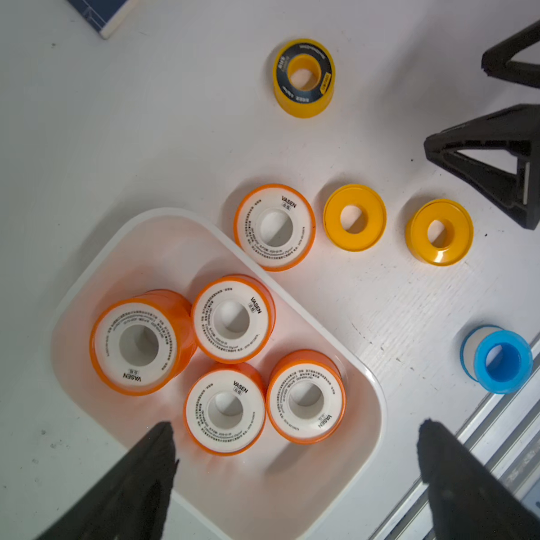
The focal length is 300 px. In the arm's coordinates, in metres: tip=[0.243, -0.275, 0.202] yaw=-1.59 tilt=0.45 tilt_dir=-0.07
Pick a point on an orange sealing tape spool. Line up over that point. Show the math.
Orange sealing tape spool: at (142, 338)
Spot straight below the gripper: (303, 320)
Offset right in the picture ≈ -0.132 m
Offset up in the picture ≈ -0.007 m
Picture right, in the arm's axes = (cos(yaw), sin(yaw)) = (cos(-1.59), sin(-1.59)) = (-0.019, -1.000)
Picture up, in the arm's axes = (-sin(yaw), cos(yaw)) = (1.000, -0.019)
Move = offset right · picture right + offset up · picture up = -0.132 · (-0.019, -1.000) + (-0.007) · (1.000, -0.019) = (-0.004, 0.132) m
Target = tip + move = (0.243, -0.275) + (-0.004, 0.132) = (0.239, -0.143) m
Distance to move = √((-0.004)² + 0.132²) = 0.132 m
Already lined up (within 0.02 m)? 0.132 ≥ 0.02, so no
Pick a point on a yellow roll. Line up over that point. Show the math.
Yellow roll: at (304, 102)
Spot straight below the gripper: (303, 320)
Offset right in the picture ≈ 0.002 m
Offset up in the picture ≈ 0.181 m
Picture right, in the arm's axes = (cos(yaw), sin(yaw)) = (cos(-1.59), sin(-1.59)) = (-0.019, -1.000)
Picture up, in the arm's axes = (-sin(yaw), cos(yaw)) = (1.000, -0.019)
Move = offset right · picture right + offset up · picture up = 0.002 · (-0.019, -1.000) + 0.181 · (1.000, -0.019) = (0.181, -0.005) m
Target = tip + move = (0.243, -0.275) + (0.181, -0.005) = (0.424, -0.280) m
Distance to move = √(0.181² + (-0.005)²) = 0.181 m
Already lined up (within 0.02 m)? 0.181 ≥ 0.02, so no
